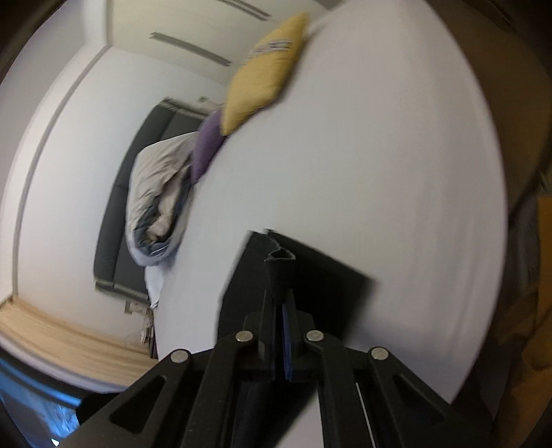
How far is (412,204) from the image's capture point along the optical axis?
0.113m

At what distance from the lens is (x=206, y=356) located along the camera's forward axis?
68 mm

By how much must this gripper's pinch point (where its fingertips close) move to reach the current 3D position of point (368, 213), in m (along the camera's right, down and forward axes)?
(0.065, -0.054, 0.012)

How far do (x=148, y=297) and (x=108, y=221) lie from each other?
2.507 ft

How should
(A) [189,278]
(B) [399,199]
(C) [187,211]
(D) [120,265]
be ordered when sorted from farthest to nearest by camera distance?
(D) [120,265] > (C) [187,211] > (A) [189,278] > (B) [399,199]

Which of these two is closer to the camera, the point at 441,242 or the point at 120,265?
the point at 441,242

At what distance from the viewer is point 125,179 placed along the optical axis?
4.827ft

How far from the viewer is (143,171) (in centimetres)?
102.3

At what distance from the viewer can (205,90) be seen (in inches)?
72.47

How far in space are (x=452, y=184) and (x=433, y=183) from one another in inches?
0.52

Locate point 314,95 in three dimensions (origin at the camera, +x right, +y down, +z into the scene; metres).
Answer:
(0.059, -0.223, 0.275)

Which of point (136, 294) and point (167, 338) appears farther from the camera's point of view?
point (136, 294)

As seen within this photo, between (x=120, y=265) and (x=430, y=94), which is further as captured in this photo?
(x=120, y=265)

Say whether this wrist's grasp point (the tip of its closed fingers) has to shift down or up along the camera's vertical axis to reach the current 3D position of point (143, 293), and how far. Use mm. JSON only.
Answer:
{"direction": "down", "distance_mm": 460}

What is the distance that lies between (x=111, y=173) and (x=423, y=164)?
7.095 feet

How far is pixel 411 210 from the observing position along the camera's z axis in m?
0.112

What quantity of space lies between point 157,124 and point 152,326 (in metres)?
1.835

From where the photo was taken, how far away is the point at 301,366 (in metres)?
0.065

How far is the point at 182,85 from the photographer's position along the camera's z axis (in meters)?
1.693

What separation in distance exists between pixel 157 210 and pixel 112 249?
3.250 feet

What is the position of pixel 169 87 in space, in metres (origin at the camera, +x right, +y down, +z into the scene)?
(-1.148, -1.615, 1.619)

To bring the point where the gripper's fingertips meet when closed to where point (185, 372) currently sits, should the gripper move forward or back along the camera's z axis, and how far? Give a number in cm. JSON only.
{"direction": "back", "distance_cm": 7.3}

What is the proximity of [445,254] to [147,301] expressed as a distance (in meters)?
2.035

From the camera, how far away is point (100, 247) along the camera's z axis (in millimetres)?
1377

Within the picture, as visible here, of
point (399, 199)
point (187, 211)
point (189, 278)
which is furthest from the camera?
point (187, 211)

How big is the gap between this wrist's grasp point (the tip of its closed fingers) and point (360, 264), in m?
0.059

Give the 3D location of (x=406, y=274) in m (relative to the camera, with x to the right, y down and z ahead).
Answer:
(0.075, 0.021, 0.104)
